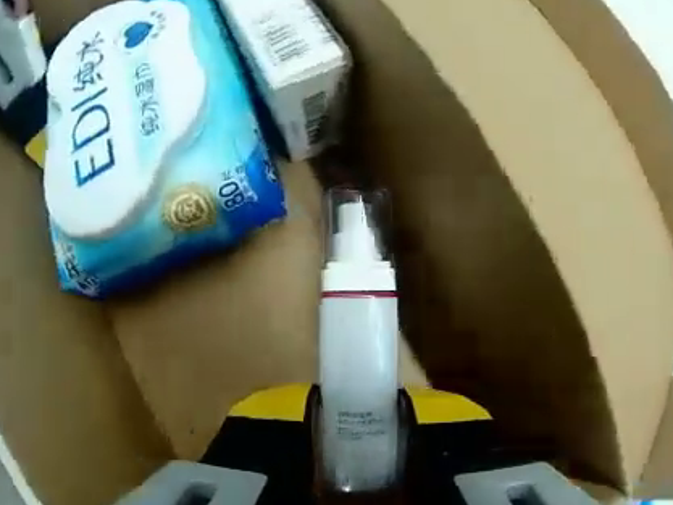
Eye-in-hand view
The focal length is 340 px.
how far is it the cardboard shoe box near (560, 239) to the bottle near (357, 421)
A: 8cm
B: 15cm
A
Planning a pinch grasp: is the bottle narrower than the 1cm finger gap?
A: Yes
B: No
B
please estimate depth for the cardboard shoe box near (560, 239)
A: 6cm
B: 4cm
A
